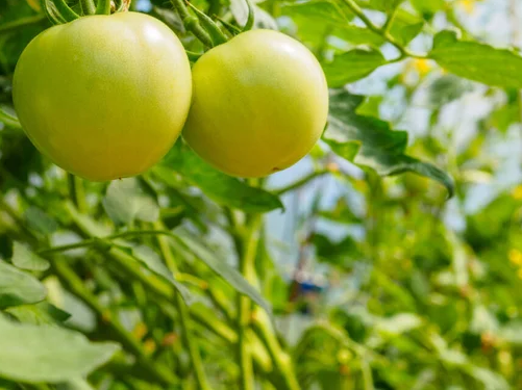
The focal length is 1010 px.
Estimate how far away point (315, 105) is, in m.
0.41
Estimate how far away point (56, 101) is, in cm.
37.2
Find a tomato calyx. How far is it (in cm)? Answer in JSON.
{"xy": [69, 14], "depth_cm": 39.4}
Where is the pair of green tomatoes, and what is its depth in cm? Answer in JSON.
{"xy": [159, 97], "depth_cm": 37.9}
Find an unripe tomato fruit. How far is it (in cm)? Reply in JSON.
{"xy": [104, 94], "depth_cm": 37.0}
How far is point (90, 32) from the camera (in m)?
0.37
